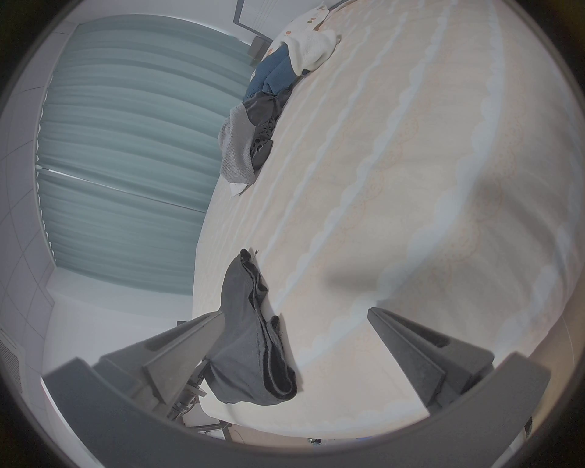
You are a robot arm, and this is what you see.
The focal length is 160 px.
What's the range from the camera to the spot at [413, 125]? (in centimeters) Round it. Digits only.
9
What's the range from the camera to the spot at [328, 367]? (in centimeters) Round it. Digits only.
11
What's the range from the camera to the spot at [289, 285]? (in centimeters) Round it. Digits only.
18
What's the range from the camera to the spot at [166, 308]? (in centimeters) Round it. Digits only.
190
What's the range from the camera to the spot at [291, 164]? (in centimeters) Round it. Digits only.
24
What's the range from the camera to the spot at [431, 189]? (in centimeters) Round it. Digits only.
8
